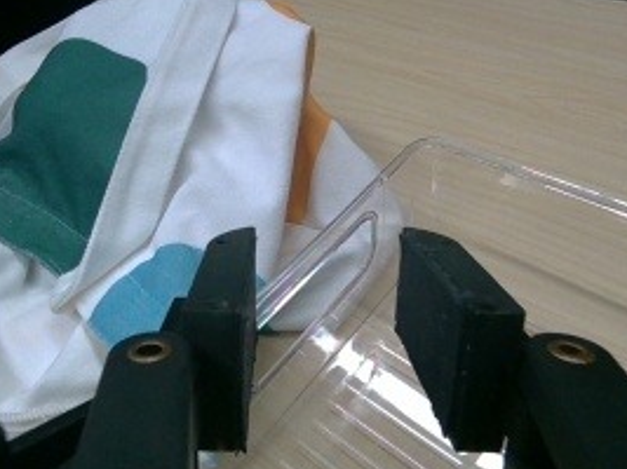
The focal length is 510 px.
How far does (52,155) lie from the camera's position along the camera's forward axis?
0.807ft

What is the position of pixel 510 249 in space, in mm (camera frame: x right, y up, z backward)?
(97, -8, -258)

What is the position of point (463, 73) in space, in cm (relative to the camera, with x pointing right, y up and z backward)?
(10.7, 11.6, -37.3)

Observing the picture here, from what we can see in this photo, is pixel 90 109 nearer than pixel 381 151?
Yes

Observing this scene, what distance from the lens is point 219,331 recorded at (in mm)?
73

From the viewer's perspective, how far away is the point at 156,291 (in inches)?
7.38

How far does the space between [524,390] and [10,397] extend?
19.5cm

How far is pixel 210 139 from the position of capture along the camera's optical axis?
0.222 metres

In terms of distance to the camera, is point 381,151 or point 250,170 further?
point 381,151

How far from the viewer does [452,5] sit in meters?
0.451

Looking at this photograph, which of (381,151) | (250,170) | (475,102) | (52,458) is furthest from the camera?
(475,102)

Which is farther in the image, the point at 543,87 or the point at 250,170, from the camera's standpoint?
the point at 543,87

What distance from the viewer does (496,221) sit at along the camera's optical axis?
272 millimetres

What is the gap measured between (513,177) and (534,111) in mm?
68

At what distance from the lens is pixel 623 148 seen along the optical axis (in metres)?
0.301

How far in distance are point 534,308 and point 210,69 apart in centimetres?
18.0

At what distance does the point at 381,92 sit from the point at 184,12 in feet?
0.576

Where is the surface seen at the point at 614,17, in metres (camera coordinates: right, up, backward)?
(0.232, 0.168, -0.407)

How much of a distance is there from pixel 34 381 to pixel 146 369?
170mm

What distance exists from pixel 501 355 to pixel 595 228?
220 millimetres

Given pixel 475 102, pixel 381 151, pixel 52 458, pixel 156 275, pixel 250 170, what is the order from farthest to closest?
1. pixel 475 102
2. pixel 381 151
3. pixel 250 170
4. pixel 156 275
5. pixel 52 458

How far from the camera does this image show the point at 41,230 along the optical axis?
0.253 meters

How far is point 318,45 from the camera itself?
42.5 cm
